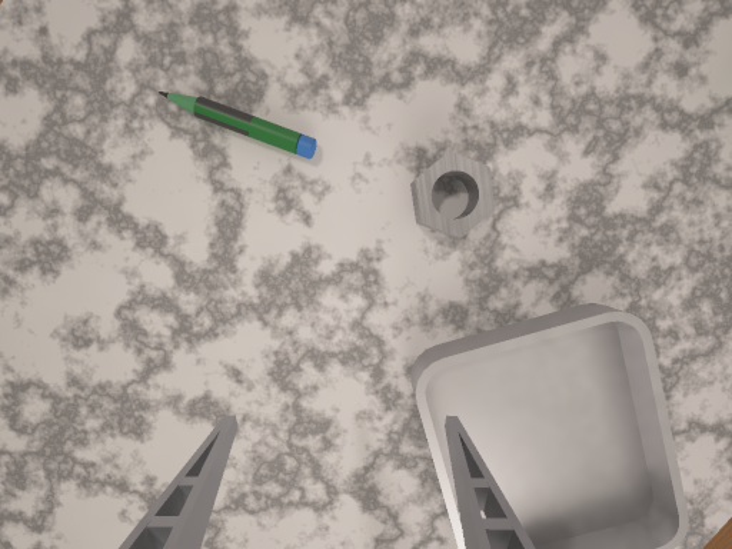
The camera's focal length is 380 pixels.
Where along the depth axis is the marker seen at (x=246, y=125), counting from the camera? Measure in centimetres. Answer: 19.7cm.
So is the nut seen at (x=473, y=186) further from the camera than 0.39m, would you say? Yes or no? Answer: No.
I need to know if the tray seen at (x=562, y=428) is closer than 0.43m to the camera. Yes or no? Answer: Yes.
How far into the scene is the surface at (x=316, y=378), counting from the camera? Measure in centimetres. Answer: 22.5cm.
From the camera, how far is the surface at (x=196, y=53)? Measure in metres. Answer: 0.203m.
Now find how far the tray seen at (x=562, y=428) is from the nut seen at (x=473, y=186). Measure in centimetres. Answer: 15.4cm.
